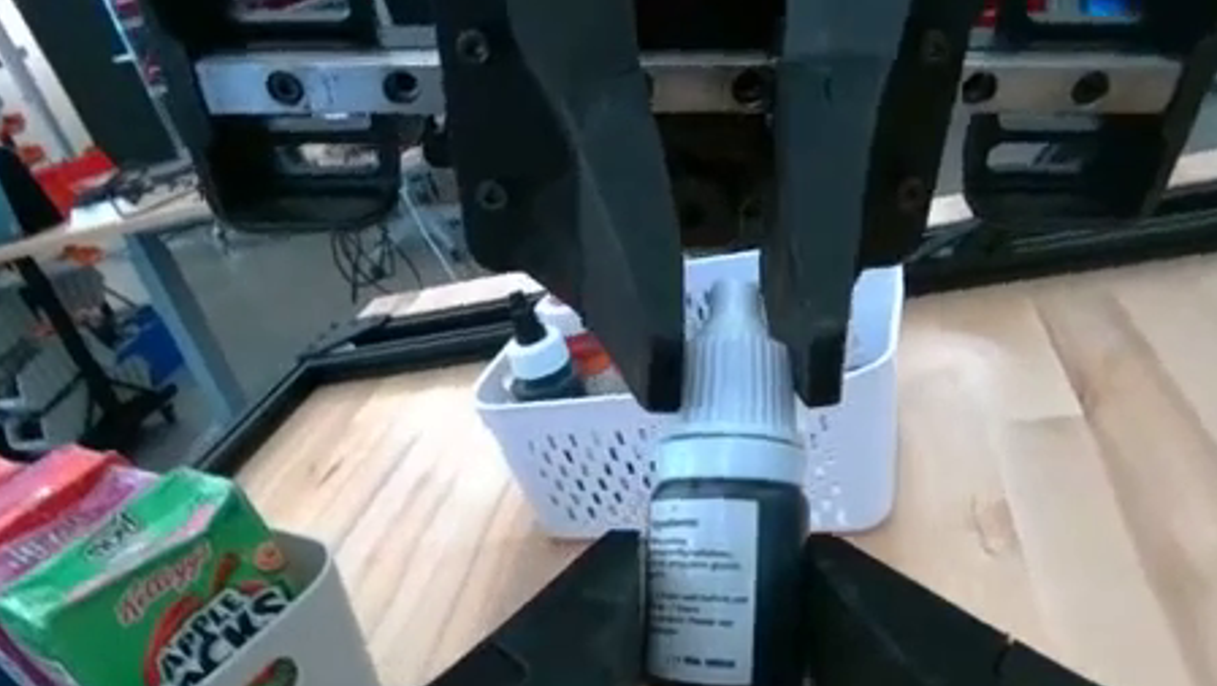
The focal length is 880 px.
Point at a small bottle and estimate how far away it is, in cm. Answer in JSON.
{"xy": [730, 516], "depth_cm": 9.7}
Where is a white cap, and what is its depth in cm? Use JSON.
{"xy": [735, 432], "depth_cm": 10.0}
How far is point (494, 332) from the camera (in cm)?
67.2
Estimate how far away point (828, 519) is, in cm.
39.0
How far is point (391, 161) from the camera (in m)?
0.17
